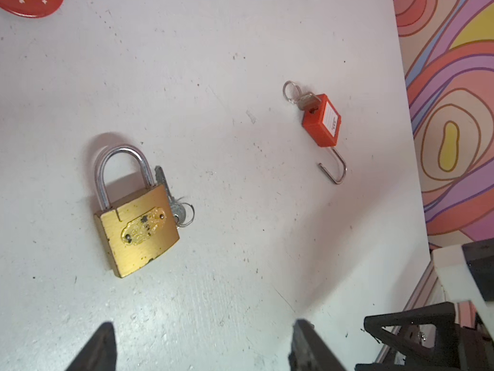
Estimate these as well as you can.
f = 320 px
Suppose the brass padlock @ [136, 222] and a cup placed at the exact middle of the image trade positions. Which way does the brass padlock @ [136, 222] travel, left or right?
right
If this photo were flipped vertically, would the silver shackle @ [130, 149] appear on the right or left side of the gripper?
left
